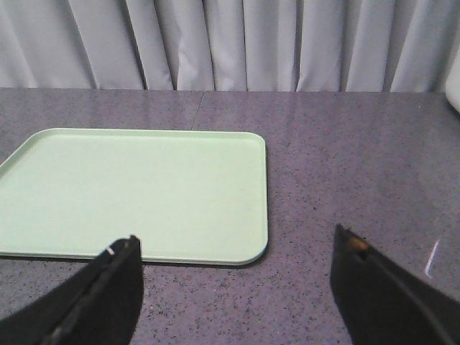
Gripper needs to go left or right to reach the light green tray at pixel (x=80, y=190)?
Left, I think.

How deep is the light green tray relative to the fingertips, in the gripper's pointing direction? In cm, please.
About 32.9 cm, forward only.

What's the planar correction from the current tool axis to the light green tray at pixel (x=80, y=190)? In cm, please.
It's 20.0 cm to the left and 12.6 cm down in the gripper's frame.

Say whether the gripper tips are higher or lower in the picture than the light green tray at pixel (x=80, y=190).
The gripper tips are lower in the picture.

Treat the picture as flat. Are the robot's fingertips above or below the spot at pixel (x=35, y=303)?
The robot's fingertips appear above the spot at pixel (x=35, y=303) in the picture.

